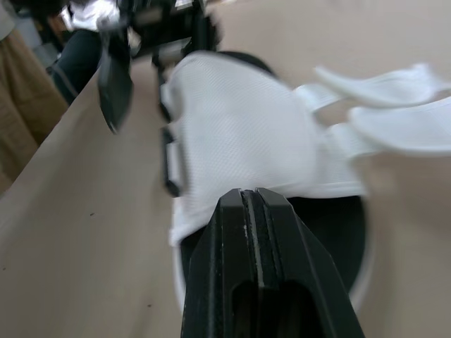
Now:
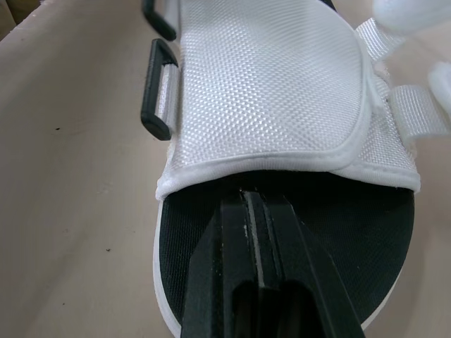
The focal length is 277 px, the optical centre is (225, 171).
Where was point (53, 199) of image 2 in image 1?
[99, 266]
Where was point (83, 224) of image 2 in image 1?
[126, 280]
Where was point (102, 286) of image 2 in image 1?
[149, 326]
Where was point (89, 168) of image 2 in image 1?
[123, 236]
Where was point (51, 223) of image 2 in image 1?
[100, 284]
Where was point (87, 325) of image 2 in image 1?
out of view
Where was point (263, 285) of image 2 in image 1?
on the gripper
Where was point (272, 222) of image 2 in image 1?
on the gripper
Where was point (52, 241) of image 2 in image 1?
[104, 298]
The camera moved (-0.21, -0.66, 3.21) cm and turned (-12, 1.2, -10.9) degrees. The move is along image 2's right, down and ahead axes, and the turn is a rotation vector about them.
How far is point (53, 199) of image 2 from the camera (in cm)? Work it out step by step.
Same point in image 1: (99, 266)
Lens distortion: small
With the camera's turn undone = (99, 266) rotated by (12, -1.2, 10.9) degrees = (87, 181)
Parallax in x = 87 - 53 = 34 px
Pixels from centre = 87 - 225 = -138 px
Depth = (focal length * move right - pixels from centre * move ahead) / parallax = (277 * (-0.21) - (-138) * 3.21) / 34 = (-58.17 - (-442.98)) / 34 = 384.81 / 34 = 11.3 cm
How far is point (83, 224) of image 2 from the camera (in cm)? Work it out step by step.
Same point in image 1: (126, 280)
Lens distortion: small
With the camera's turn undone = (126, 280) rotated by (12, -1.2, 10.9) degrees = (112, 198)
Parallax in x = 112 - 83 = 29 px
Pixels from centre = 112 - 225 = -113 px
Depth = (focal length * move right - pixels from centre * move ahead) / parallax = (277 * (-0.21) - (-113) * 3.21) / 29 = (-58.17 - (-362.73)) / 29 = 304.56 / 29 = 10.5 cm
